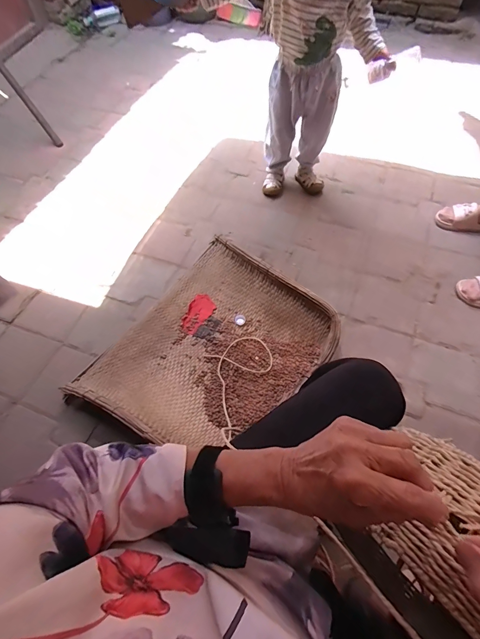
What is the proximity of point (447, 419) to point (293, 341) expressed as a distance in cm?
47.5

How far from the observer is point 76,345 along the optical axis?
3.512 ft

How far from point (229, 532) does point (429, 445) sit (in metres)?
0.237

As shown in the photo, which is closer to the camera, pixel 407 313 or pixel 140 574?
pixel 140 574

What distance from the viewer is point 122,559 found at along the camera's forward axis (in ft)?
0.878

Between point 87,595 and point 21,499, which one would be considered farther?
point 21,499

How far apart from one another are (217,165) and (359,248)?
2.467 feet

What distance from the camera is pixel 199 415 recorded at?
0.914 meters

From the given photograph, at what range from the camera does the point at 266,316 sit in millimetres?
1066

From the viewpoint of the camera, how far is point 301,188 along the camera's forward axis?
1.462m

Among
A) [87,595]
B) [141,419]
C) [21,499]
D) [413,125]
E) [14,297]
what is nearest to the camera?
[87,595]

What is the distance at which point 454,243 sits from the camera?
1.298 meters

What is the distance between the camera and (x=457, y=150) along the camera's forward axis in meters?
1.681

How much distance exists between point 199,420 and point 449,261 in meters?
1.048

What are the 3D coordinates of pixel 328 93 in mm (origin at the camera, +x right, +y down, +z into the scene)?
(302, -772, 1155)

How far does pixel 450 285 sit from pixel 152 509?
4.060 ft

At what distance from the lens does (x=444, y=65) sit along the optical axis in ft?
6.577

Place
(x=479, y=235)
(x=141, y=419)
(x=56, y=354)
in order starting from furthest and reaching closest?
(x=479, y=235) → (x=56, y=354) → (x=141, y=419)

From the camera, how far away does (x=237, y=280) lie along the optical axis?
1130 millimetres

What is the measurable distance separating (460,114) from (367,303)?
4.715 feet

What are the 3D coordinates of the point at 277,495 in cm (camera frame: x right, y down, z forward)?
(3.2, 15.2, 29.2)

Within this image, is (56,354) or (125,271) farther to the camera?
(125,271)

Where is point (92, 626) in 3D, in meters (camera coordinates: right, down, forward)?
(-0.092, 0.190, 0.210)
